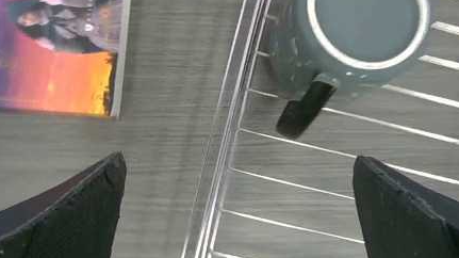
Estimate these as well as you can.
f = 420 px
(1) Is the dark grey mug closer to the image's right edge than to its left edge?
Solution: yes
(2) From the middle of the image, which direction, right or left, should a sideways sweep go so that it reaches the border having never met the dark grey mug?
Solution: left
